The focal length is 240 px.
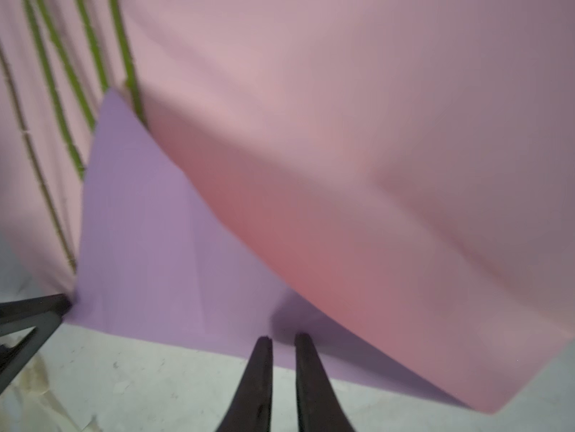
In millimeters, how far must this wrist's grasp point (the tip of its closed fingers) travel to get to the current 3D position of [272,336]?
48

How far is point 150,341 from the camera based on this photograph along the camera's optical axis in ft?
0.617

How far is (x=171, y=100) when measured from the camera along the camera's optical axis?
133 mm

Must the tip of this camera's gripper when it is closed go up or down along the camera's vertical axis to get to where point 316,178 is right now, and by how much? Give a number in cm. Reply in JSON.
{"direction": "up", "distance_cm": 6.5}

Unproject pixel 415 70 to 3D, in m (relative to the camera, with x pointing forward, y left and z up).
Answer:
(0.093, -0.049, 0.052)

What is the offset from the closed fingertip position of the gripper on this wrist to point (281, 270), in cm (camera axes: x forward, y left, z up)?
(3.7, -0.1, 2.0)

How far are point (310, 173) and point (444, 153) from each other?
2.13 inches

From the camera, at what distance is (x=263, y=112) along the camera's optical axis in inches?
4.57

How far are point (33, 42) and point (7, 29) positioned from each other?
0.116 feet

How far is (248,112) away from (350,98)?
49mm

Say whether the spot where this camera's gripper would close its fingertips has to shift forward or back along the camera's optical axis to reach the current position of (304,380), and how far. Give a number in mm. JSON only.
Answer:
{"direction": "back", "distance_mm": 24}

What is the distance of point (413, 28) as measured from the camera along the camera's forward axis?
0.091 m

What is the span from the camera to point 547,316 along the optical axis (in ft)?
0.312

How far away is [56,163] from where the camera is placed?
0.611 ft

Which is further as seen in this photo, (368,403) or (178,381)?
(178,381)

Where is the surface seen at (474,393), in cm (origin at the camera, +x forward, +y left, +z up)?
(11.0, -8.2, -7.2)

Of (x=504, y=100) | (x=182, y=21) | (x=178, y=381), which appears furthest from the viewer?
(x=178, y=381)

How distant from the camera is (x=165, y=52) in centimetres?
12.9

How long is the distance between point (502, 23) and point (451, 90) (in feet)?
0.073

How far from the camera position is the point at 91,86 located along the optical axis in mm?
156

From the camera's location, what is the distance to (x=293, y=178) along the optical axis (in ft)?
0.392

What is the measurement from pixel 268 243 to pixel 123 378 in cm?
20.0

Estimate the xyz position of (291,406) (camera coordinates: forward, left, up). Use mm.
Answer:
(150, -2, -108)

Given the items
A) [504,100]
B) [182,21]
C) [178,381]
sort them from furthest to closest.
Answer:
[178,381] → [182,21] → [504,100]

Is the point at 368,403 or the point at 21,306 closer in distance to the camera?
the point at 368,403

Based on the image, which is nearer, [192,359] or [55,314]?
[192,359]
